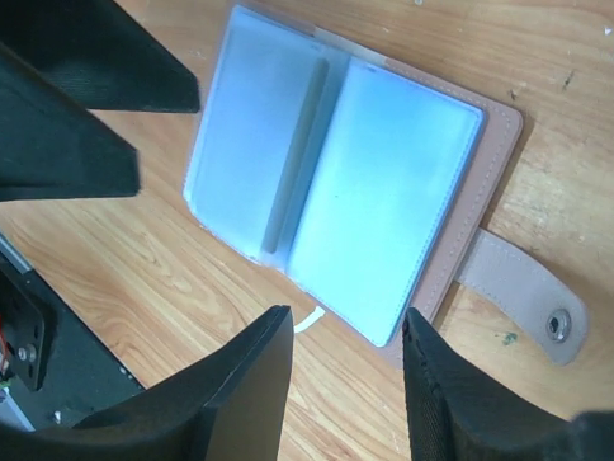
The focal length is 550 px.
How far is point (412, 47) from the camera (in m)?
0.203
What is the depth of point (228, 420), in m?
0.081
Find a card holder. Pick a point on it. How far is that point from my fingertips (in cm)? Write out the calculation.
Where the fingertips would meet: pixel (341, 320), depth ≈ 14.9 cm
Card holder: pixel (352, 153), depth ≈ 21.6 cm
Forward = object depth − fingertip depth = 21.6 − 14.9 = 6.7 cm
Right of the fingertips ≈ 0.1 cm
Down from the fingertips ≈ -5.7 cm
Straight-line distance = √(forward² + right² + down²) = √(6.7² + 0.1² + (-5.7)²) = 8.8 cm
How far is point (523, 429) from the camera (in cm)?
6.9
